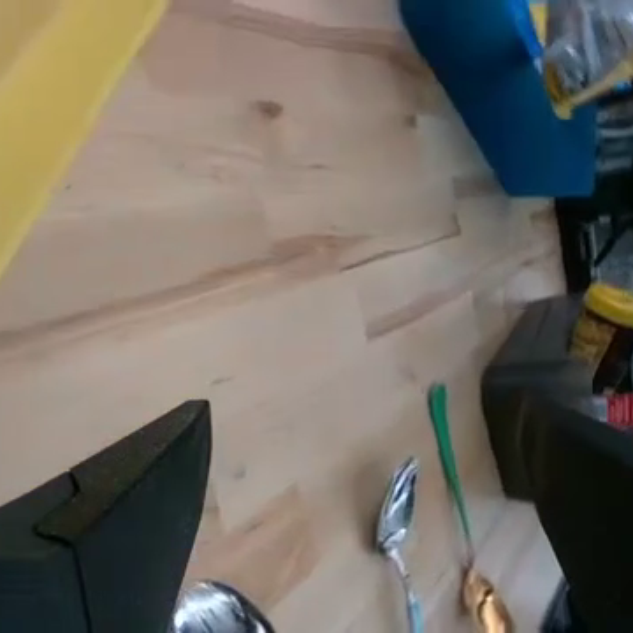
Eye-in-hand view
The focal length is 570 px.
(1) How far should the end effector advance along its axis to be level with the silver spoon at (394, 519)?
Solution: Still 15.2cm.
(2) Operator question: how far should I jog the arm left/right and up/down to center on the silver spoon at (394, 519)?
Solution: That's 3.1cm right and 14.6cm down.
